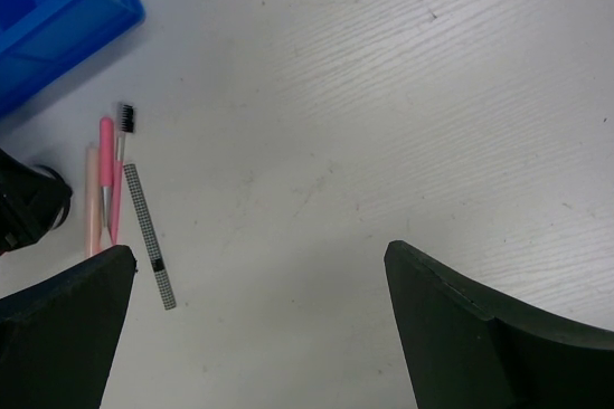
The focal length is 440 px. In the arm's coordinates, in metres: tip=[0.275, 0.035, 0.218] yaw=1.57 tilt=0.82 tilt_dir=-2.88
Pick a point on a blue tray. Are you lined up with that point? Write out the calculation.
Blue tray: pixel (19, 0)
Going straight down, the gripper lands at: (335, 197)
Offset right in the picture ≈ -0.251 m
Offset up in the picture ≈ 0.161 m
Picture right, in the arm's axes = (cos(yaw), sin(yaw)) = (cos(1.57), sin(1.57)) = (0.001, 1.000)
Picture up, in the arm's axes = (-sin(yaw), cos(yaw)) = (-1.000, 0.001)
Move = offset right * picture right + offset up * picture up = -0.251 * (0.001, 1.000) + 0.161 * (-1.000, 0.001) = (-0.161, -0.251) m
New position = tip + move = (0.275, 0.035) + (-0.161, -0.251) = (0.114, -0.216) m
Distance to move = sqrt((-0.161)^2 + (-0.251)^2) = 0.298 m
Lined up (within 0.02 m)? 0.298 >= 0.02, so no
